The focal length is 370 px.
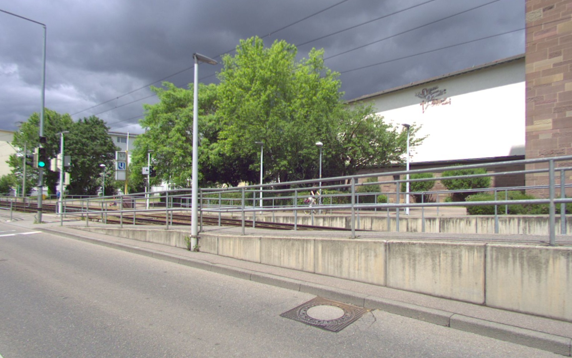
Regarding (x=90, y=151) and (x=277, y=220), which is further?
(x=90, y=151)

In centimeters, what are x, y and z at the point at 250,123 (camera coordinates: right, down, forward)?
(-231, -351, 2419)

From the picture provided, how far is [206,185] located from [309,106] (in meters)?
12.5

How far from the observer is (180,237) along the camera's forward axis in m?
8.08

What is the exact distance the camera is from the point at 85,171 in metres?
51.1

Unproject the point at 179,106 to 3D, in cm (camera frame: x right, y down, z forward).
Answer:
(-877, -578, 3042)

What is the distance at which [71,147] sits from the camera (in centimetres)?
5010

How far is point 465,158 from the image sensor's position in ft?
132

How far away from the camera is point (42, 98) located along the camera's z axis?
15328 millimetres

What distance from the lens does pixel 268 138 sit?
24.4 metres

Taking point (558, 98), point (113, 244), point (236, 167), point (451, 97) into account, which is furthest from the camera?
point (451, 97)

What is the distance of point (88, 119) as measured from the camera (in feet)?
178

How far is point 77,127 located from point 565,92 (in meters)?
55.9

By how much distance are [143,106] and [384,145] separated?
1912 centimetres

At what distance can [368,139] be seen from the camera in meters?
22.4

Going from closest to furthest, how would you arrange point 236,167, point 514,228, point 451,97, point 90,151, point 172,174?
point 514,228, point 172,174, point 236,167, point 451,97, point 90,151

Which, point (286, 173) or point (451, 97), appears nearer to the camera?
point (286, 173)

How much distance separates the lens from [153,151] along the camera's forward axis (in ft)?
96.6

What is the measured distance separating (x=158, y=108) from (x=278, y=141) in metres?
12.3

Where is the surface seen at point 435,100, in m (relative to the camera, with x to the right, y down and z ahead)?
(17.52, -8.90, 43.34)

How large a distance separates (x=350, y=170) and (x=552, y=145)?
36.9 ft

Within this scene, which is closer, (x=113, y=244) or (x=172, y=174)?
(x=113, y=244)

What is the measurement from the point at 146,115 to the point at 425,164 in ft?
86.5
